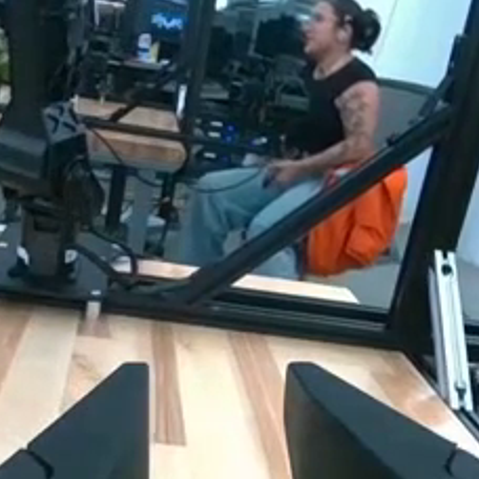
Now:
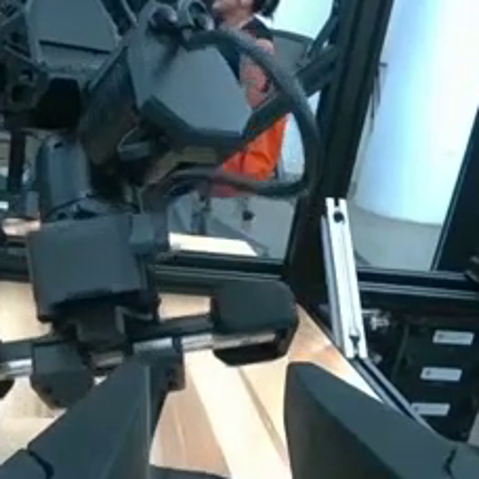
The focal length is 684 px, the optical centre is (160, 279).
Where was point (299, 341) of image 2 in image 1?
[403, 390]
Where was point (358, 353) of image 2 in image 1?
[463, 406]
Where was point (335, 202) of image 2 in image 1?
[443, 255]
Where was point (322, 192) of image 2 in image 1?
[431, 244]
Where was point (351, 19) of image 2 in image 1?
[467, 79]
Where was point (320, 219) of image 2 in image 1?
[427, 271]
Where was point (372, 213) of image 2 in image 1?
[478, 266]
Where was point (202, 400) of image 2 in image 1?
hidden
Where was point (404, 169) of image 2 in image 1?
out of view
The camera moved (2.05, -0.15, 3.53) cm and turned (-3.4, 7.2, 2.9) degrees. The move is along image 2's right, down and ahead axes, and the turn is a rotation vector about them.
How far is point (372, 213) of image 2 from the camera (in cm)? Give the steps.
Same point in image 1: (478, 266)
Lens distortion: small
Corrected for the turn = (478, 266) rotated by (3.4, -7.2, -2.9) degrees = (378, 214)
Parallax in x = 378 − 372 = 6 px, too small to triangulate
Estimated depth ≈ 368.3 cm
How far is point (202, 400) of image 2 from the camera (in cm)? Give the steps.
Same point in image 1: hidden, so can't triangulate
Estimated depth ≈ 47.2 cm
